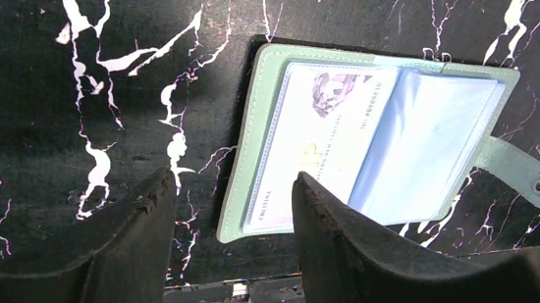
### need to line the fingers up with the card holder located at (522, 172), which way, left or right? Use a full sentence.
Aligning the TCP with the card holder located at (522, 172) requires a shift to the right.

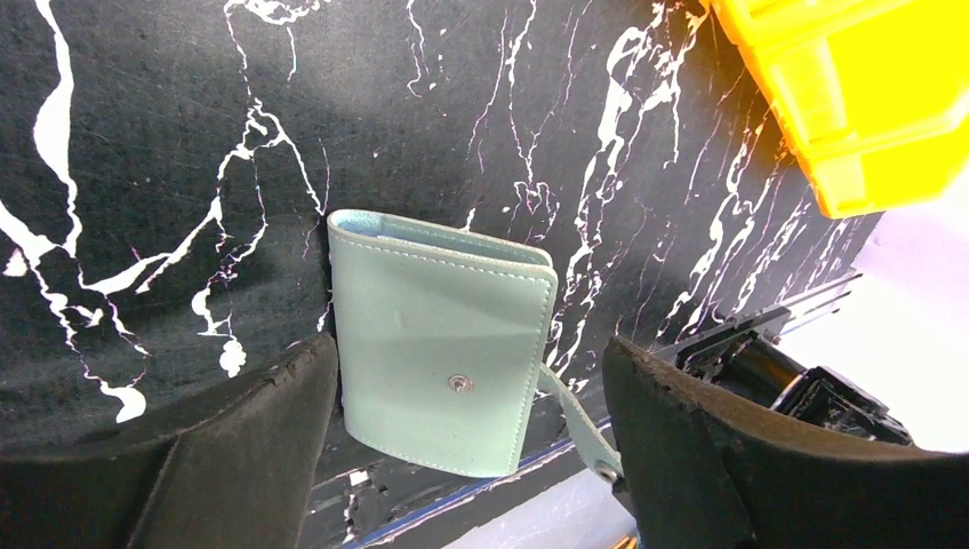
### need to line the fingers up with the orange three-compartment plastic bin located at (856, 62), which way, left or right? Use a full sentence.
Aligning the TCP with the orange three-compartment plastic bin located at (856, 62) requires a shift to the right.

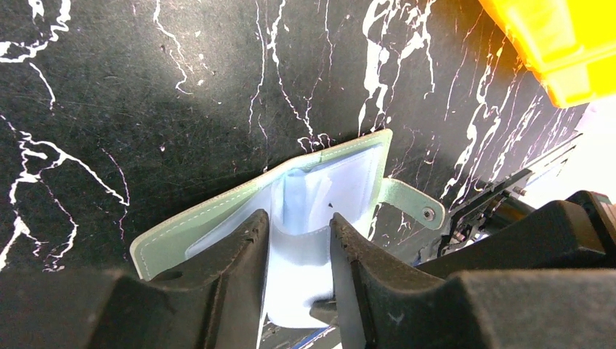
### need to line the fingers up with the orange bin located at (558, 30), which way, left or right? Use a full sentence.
Aligning the TCP with the orange bin located at (558, 30) requires a shift to the right.

